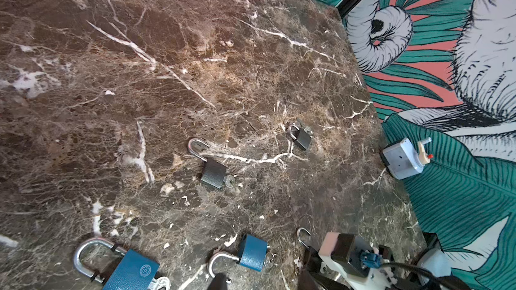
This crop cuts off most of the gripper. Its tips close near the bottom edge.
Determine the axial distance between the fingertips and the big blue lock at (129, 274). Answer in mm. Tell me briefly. About 74 mm.
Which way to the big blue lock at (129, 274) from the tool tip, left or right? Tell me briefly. My answer: left.
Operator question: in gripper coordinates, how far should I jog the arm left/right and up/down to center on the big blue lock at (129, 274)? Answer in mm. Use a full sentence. The gripper should go 122 mm to the left and 90 mm down.
